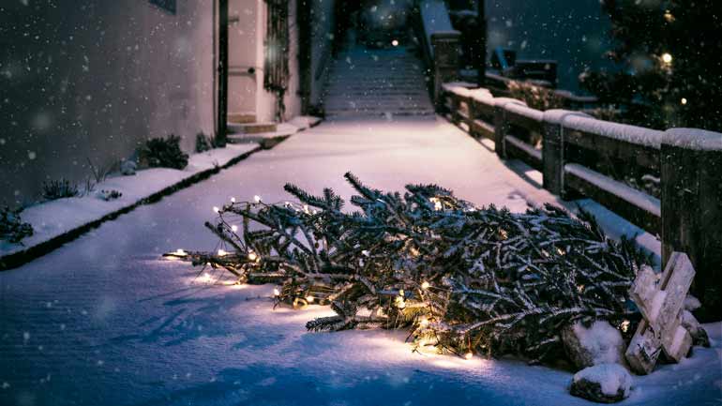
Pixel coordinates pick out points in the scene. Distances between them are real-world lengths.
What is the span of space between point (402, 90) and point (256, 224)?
16.4 m

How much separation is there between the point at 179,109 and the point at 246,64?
13.6ft

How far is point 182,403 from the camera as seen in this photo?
296 centimetres

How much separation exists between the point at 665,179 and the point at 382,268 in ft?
5.81

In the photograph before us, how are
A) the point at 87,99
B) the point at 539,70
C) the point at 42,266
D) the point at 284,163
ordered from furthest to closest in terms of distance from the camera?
the point at 539,70 > the point at 284,163 > the point at 87,99 > the point at 42,266

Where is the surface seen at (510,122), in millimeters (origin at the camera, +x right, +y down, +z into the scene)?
(2147, -1158, 10805)

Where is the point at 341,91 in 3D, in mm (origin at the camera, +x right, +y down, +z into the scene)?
(-593, -3440, 23203)

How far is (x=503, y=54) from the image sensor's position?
2608cm

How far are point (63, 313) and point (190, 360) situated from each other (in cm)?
115

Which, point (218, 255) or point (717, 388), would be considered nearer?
point (717, 388)

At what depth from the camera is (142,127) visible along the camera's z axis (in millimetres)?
9961

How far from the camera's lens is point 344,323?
3.87 metres

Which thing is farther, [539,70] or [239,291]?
[539,70]

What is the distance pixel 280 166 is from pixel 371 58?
15.8 m

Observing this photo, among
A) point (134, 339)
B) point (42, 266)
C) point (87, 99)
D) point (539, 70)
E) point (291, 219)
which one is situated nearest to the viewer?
point (134, 339)

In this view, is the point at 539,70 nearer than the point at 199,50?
No

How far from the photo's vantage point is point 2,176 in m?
6.30

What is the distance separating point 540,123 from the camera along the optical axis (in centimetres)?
873

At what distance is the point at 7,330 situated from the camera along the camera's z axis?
153 inches

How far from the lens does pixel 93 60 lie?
8.12m

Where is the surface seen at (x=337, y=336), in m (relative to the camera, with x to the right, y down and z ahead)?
(-0.12, 0.68, 3.83)

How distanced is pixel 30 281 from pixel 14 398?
79.9 inches

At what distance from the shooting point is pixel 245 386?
313 centimetres
